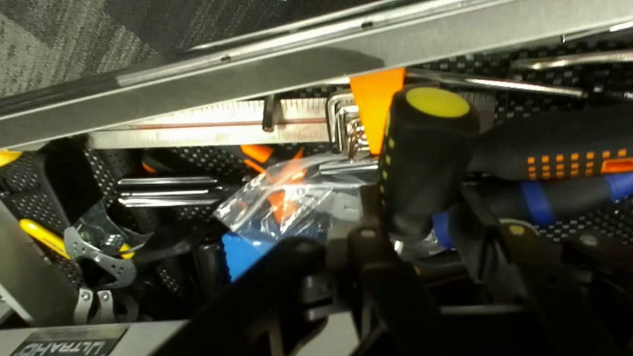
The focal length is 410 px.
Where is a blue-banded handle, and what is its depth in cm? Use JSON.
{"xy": [537, 203], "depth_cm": 21.6}
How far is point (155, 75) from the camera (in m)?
0.205
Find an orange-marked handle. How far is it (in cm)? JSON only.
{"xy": [576, 147], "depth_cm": 19.4}
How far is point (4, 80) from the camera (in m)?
1.192
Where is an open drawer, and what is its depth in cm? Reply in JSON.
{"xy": [221, 81], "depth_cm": 19.6}
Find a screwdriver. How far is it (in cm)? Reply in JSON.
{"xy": [433, 135], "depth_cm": 13.4}
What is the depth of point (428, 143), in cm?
13.6
